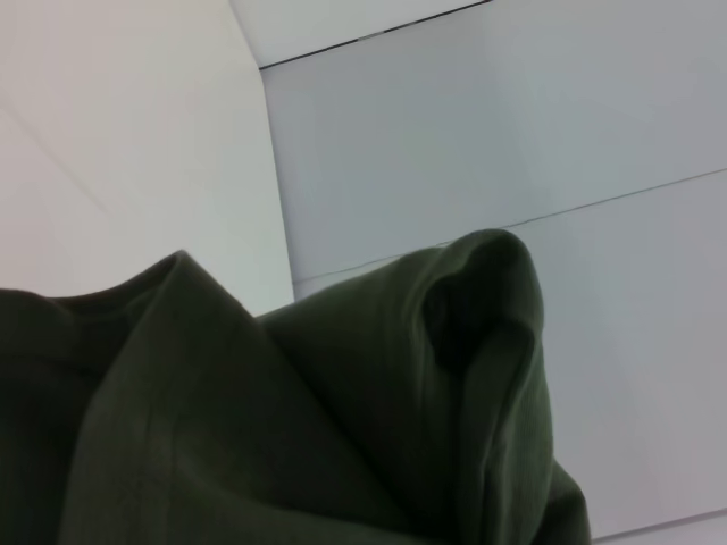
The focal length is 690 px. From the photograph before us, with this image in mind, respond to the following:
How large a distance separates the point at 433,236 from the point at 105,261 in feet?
1.854

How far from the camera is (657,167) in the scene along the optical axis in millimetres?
869

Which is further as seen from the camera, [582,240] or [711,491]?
[582,240]

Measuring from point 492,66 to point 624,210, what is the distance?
29.1 cm

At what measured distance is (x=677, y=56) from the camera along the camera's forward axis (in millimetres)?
931

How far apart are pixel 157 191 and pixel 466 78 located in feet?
2.018

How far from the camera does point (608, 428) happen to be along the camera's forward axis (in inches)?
29.37

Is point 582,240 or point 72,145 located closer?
point 72,145

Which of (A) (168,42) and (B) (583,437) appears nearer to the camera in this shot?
(A) (168,42)

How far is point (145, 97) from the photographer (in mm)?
534

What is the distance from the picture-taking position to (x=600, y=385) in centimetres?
76.7

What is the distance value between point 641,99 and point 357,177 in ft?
1.268

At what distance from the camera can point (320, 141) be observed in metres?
1.005

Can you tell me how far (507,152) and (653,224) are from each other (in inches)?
8.14

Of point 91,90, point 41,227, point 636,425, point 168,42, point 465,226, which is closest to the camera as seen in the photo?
point 41,227

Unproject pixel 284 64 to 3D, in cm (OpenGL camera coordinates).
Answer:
(-11.0, 33.1, -107.6)

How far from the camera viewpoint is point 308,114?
1.030m

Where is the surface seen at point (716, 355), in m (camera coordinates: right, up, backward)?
(0.389, -0.085, -0.755)

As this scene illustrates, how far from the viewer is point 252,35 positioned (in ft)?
3.377

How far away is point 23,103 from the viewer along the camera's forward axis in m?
0.346

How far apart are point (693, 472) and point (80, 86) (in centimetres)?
66.3

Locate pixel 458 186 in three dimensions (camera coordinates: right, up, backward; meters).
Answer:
(0.137, 0.121, -0.921)

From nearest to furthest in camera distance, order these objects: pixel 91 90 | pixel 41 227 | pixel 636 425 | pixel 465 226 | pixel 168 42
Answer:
pixel 41 227 → pixel 91 90 → pixel 168 42 → pixel 636 425 → pixel 465 226
